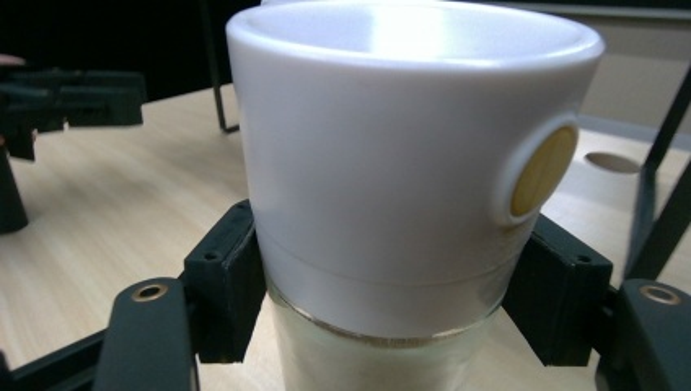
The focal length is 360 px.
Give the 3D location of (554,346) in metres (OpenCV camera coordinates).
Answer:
(0.044, 0.032, 0.074)

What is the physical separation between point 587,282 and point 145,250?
0.315 m

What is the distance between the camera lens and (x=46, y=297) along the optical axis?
253 mm

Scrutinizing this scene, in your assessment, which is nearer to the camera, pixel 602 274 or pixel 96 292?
pixel 602 274

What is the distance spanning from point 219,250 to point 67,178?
432mm

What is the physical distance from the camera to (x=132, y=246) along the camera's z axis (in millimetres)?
300

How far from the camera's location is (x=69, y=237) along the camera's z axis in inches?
12.17

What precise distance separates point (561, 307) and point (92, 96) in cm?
37.5

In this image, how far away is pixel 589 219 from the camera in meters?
0.315

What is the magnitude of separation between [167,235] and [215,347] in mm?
272

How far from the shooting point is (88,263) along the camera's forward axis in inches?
11.08

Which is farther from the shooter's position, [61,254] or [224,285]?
[61,254]

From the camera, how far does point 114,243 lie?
30.2cm

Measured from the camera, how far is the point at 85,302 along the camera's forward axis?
0.823 feet

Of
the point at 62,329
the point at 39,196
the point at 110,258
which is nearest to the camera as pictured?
the point at 62,329

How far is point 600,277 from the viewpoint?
2.71 inches

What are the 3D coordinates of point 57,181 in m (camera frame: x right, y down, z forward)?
(-0.319, -0.015, 0.391)
